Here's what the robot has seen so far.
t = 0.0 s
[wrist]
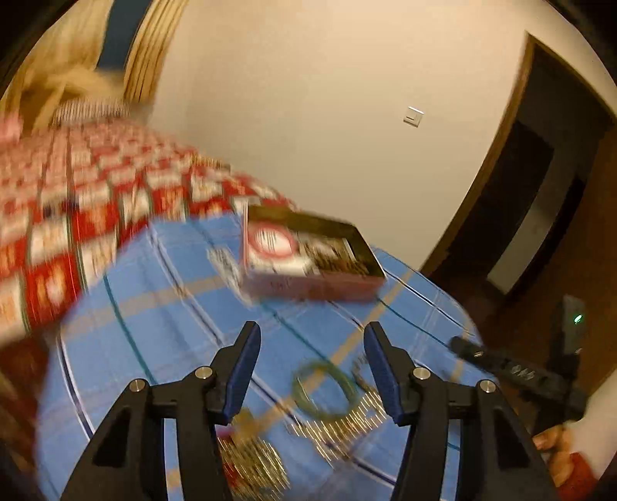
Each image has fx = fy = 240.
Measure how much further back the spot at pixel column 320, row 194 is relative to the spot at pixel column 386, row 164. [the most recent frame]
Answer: 0.259 m
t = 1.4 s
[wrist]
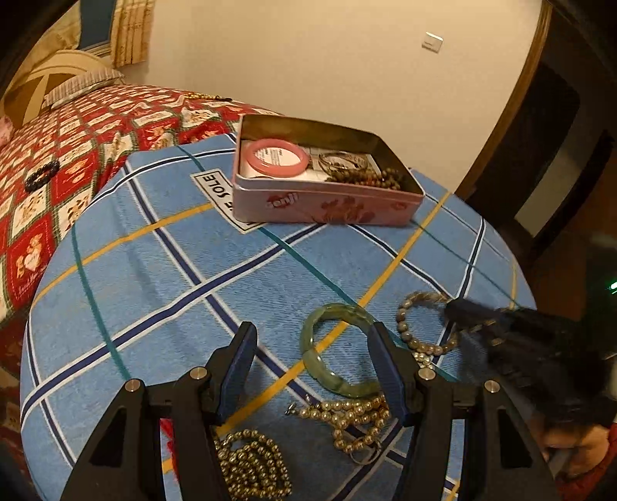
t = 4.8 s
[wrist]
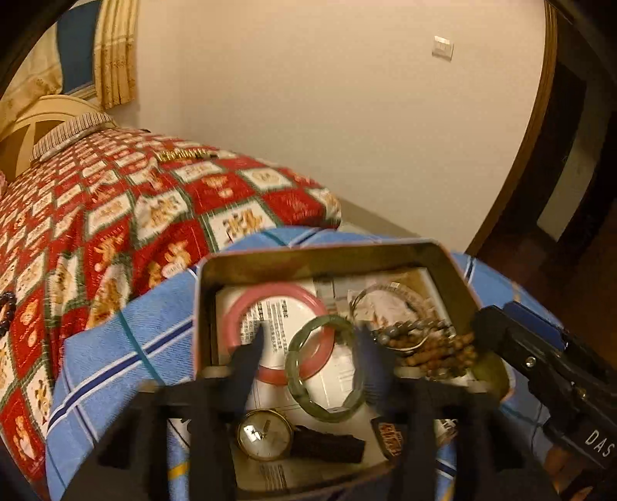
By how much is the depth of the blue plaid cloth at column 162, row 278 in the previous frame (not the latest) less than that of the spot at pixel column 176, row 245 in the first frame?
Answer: 0.120 m
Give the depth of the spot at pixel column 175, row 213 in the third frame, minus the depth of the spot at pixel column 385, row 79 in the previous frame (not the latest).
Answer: -0.628 m
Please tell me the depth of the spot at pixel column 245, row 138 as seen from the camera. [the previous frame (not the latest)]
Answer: 0.275 m
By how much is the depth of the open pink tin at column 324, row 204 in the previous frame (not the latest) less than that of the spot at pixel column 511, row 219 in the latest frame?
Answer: 1.209 m
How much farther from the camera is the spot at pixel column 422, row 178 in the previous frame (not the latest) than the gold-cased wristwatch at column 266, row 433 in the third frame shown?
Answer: 0.237 m
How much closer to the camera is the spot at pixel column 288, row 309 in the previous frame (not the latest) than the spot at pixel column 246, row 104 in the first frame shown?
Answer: 1.260 m
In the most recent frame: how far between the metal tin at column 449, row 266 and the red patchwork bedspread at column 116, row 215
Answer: 0.396 m
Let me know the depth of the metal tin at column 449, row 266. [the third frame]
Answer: 0.182 m
